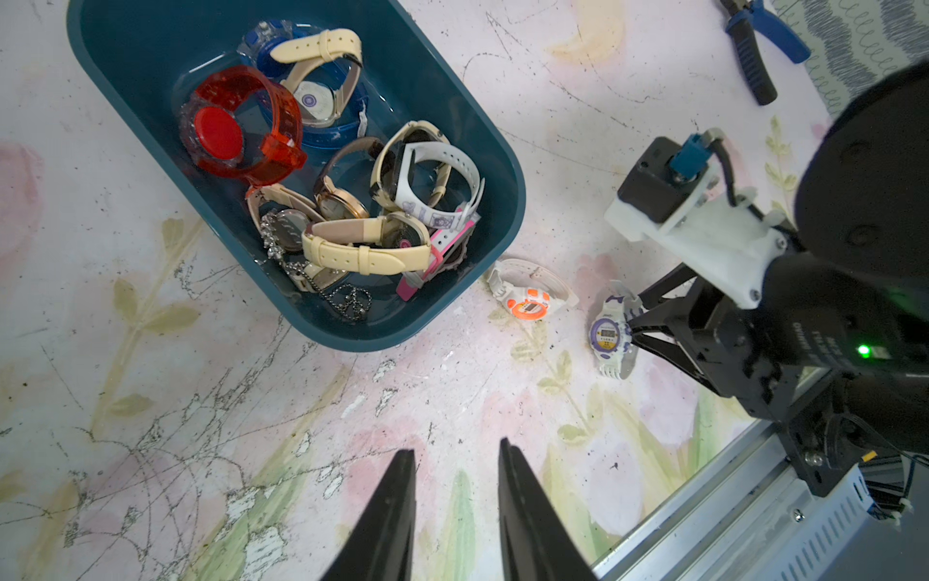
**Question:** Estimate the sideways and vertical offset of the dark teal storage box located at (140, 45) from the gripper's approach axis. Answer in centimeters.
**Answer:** 18.9 centimeters to the left, 11.9 centimeters up

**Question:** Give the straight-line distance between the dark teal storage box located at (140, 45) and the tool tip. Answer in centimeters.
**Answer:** 28.2 centimeters

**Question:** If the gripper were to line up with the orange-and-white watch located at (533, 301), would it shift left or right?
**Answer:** Right

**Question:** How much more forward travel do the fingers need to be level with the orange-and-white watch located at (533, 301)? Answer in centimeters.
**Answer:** 14.2 centimeters

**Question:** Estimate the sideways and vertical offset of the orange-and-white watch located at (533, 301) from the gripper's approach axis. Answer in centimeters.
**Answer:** 5.5 centimeters to the right, 2.9 centimeters down

